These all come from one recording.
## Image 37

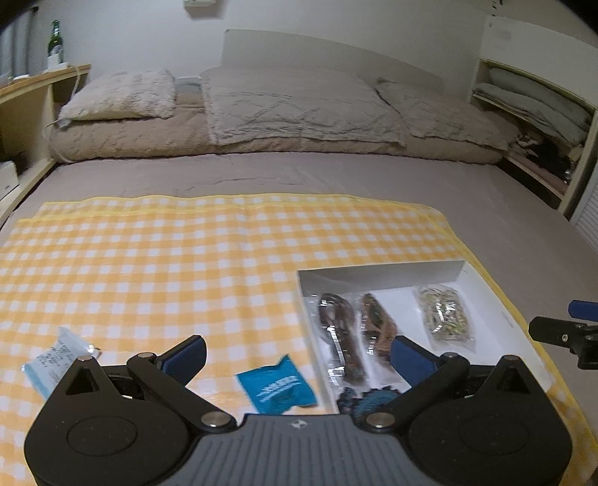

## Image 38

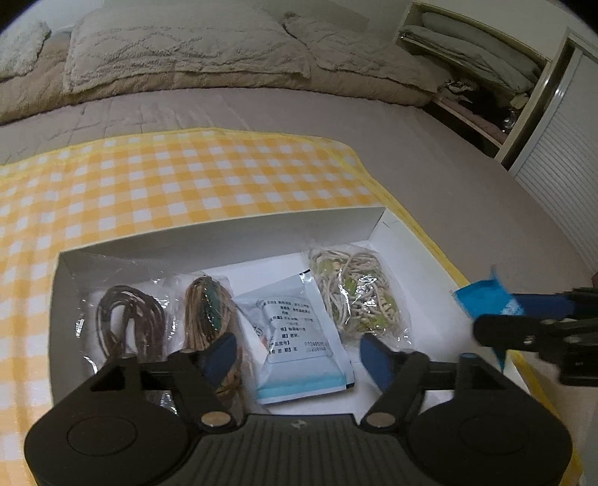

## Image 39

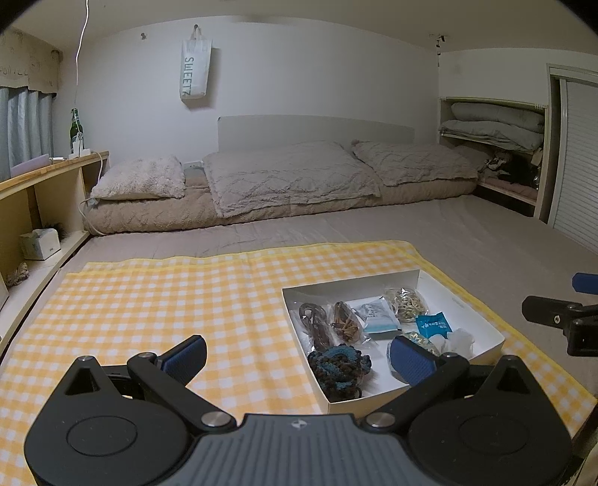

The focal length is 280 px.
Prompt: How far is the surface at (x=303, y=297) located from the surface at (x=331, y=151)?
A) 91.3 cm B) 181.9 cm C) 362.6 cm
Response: A

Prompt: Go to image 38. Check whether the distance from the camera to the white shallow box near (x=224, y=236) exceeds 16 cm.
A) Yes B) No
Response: A

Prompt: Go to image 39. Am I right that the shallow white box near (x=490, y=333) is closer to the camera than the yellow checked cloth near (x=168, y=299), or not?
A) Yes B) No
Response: A

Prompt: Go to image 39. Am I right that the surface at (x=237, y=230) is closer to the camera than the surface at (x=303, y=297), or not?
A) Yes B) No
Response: B

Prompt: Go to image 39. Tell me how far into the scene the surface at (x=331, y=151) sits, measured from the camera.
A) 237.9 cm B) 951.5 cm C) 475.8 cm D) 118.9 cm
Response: D

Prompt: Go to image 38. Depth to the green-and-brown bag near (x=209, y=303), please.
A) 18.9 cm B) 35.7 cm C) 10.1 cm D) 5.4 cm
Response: A

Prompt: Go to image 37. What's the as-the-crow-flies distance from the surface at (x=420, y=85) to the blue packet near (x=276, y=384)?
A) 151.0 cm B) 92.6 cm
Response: A

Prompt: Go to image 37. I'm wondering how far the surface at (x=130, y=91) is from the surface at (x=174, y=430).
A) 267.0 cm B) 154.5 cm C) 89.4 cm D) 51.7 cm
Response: C

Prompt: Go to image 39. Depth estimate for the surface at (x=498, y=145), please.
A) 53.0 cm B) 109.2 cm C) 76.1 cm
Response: B

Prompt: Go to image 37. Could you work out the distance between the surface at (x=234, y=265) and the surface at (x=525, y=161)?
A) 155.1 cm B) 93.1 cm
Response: A

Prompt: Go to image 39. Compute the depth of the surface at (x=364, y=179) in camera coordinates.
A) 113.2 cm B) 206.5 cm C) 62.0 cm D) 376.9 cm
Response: A

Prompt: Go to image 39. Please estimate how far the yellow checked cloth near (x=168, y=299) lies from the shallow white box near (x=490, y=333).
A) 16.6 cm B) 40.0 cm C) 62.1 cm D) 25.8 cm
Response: C

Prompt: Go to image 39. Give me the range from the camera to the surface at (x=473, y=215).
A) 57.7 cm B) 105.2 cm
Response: B

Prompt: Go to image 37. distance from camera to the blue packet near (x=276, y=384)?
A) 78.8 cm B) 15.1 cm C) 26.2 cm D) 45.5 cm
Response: C

